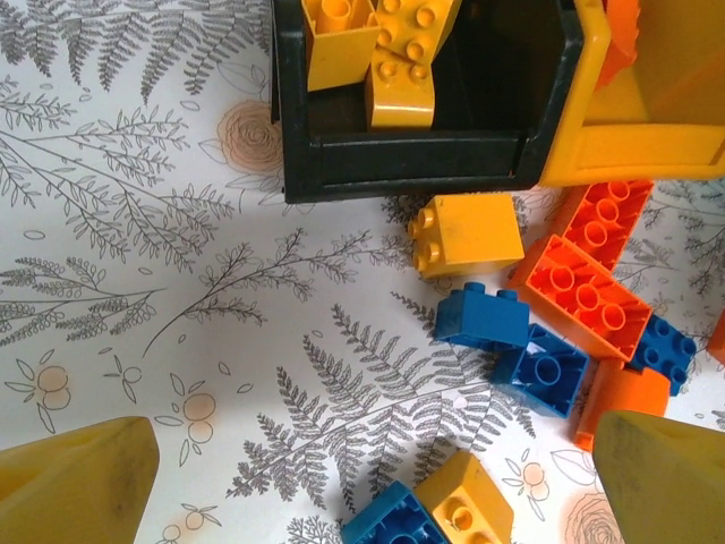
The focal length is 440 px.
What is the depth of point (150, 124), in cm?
20.8
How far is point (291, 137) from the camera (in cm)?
16.5
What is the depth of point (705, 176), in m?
0.235
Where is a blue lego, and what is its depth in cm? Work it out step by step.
Position in the image: (542, 373)
Opposite edges: (509, 350), (576, 392)
Apparent size = √((576 - 509)² + (392 - 350)²) = 79 px
Actual size ≈ 3.5 cm
Depth = focal length × actual size / apparent size = 440 × 3.5 / 79 = 19.5 cm
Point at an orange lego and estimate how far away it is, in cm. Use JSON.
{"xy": [568, 288], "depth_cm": 21.0}
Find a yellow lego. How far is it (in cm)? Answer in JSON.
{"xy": [461, 498], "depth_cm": 17.0}
